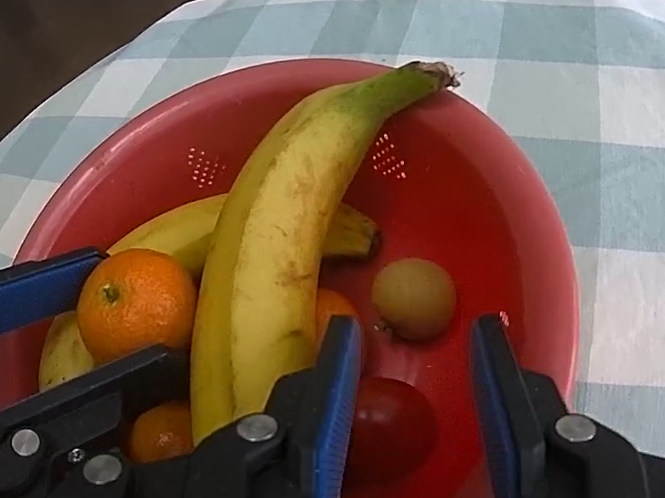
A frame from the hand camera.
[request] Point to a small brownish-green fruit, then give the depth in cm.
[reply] [415, 298], 16 centimeters
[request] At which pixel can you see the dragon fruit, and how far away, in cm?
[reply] dragon fruit not visible
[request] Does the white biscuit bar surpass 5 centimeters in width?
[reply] not found
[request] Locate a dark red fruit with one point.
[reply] [389, 426]
